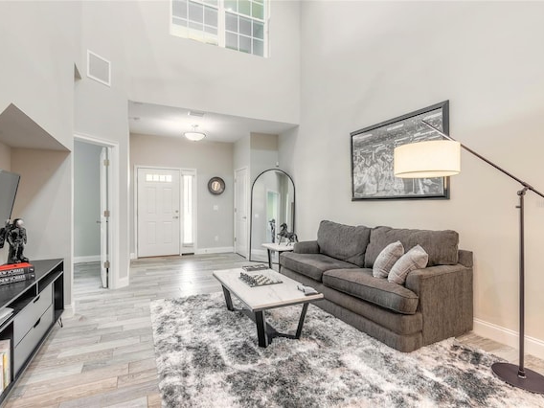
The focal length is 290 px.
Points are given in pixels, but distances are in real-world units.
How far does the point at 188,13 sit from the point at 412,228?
4927mm

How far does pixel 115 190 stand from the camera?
13.0 feet

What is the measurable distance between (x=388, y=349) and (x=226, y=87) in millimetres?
4431

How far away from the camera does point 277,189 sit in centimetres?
599

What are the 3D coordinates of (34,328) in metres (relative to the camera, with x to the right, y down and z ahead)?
(-1.79, 0.93, 2.08)

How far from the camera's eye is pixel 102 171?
13.6 feet

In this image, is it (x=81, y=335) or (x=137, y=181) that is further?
(x=137, y=181)

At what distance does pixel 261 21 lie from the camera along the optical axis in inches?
215

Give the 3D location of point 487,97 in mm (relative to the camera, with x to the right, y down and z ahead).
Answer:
(1934, -963, 2630)

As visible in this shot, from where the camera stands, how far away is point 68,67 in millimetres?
2776

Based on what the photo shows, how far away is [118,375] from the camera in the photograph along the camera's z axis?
6.51 ft

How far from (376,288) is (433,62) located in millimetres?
2452

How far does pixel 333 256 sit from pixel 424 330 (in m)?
1.60

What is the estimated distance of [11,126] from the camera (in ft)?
6.94

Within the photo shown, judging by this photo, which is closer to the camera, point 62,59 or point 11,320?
point 11,320

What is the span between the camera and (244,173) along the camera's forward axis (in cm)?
637

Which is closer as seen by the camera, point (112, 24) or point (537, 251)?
point (537, 251)

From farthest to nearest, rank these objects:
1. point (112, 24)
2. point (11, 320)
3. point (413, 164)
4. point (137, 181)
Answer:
point (137, 181) → point (112, 24) → point (413, 164) → point (11, 320)

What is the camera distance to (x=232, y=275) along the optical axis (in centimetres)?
298

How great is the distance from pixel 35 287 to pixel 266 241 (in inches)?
168

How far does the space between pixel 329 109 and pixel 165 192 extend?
3952 millimetres

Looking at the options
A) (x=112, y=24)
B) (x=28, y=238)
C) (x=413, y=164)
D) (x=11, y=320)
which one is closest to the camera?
(x=11, y=320)

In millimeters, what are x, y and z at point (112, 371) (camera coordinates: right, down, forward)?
(-1160, 1214, 2035)
